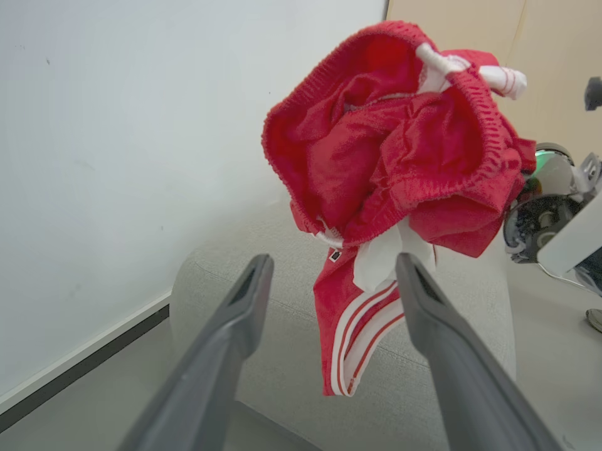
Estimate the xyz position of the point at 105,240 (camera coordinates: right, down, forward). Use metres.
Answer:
(-0.401, 0.031, 0.652)

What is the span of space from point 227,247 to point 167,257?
33.9cm

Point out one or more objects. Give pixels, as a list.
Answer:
- hanging clothing (401,144)

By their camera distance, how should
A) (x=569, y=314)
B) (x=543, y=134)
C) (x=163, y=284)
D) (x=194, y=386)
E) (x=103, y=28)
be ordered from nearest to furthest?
(x=194, y=386)
(x=103, y=28)
(x=163, y=284)
(x=569, y=314)
(x=543, y=134)

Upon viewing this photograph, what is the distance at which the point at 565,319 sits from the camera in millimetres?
912

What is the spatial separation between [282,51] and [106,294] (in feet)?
2.699

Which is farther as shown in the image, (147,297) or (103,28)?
(147,297)

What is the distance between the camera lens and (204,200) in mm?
866

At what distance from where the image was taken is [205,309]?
0.507m

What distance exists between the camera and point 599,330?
84.9 centimetres

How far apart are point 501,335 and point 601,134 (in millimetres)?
1354

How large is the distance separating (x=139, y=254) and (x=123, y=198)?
14.2cm

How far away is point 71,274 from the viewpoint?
0.611 meters

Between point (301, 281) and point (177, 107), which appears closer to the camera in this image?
point (301, 281)

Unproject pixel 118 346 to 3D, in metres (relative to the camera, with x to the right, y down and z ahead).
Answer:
(-0.436, 0.289, 0.743)

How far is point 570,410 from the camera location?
0.627 metres

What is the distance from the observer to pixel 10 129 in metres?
0.475

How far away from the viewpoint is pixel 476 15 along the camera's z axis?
48.47 inches
